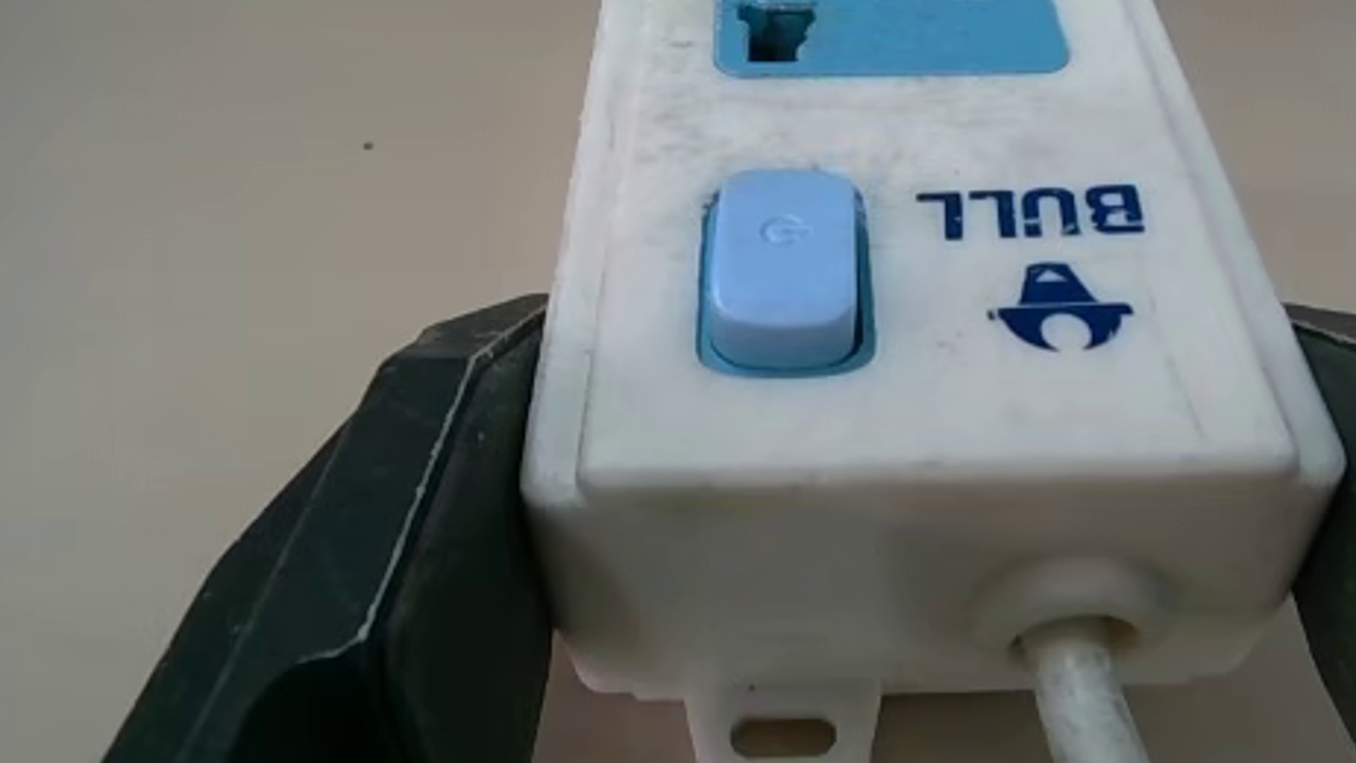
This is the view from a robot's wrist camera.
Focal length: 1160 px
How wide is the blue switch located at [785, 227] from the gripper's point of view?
~0.010 metres
